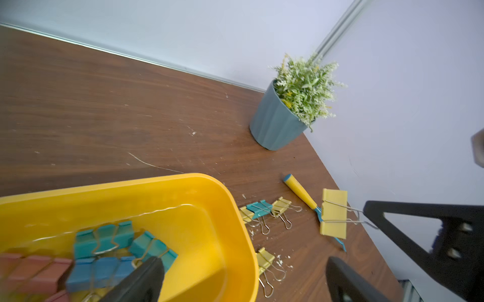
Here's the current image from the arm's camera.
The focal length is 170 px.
Input: If this photo were printed on thin paper and viewed from the printed side, on which side would the pink clip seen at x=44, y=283 be: right or left?
Output: left
Input: Are both of these false from the camera's view: 'the pink clip is right of the gripper' and 'the gripper is left of the pink clip'?
Output: yes
